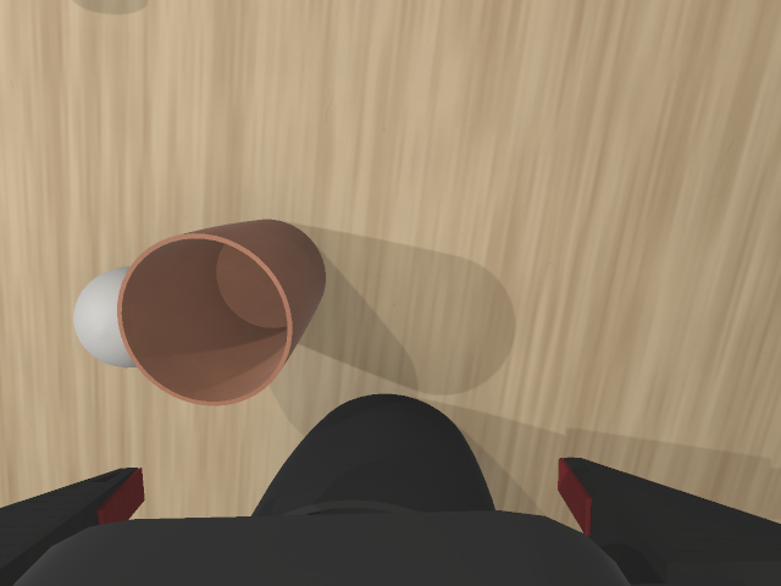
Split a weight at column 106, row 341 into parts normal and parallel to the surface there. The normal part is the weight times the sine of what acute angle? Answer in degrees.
Around 79 deg
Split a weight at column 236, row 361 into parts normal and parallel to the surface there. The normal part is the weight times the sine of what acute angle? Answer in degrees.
Around 3 deg
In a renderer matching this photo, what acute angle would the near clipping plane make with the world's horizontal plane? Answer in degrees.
Around 15 deg
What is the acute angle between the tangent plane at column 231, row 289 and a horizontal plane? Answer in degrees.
Around 0 deg
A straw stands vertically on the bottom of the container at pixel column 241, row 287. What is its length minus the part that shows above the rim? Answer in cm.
Around 7.0 centimeters
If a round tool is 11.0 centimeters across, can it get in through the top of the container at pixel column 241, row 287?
Nope
